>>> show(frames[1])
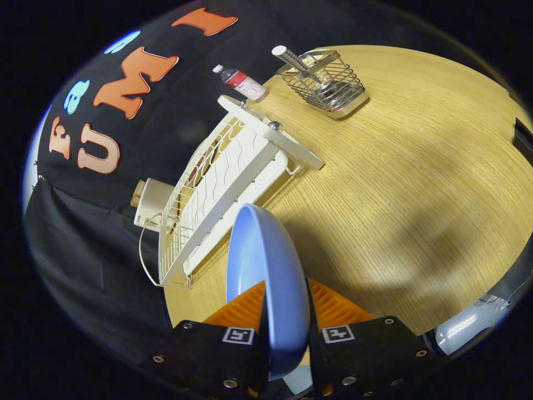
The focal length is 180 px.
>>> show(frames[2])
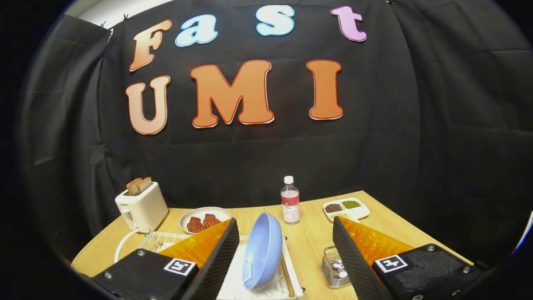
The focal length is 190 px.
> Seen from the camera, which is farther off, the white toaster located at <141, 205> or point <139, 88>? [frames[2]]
point <139, 88>
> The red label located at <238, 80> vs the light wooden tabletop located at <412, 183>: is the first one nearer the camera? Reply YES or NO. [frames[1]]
NO
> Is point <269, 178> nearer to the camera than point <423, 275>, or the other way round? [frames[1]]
point <423, 275>
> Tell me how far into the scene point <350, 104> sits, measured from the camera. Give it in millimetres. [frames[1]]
~174 mm
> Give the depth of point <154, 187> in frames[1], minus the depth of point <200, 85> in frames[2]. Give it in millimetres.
-147 mm
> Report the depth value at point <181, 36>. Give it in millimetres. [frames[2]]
~660 mm
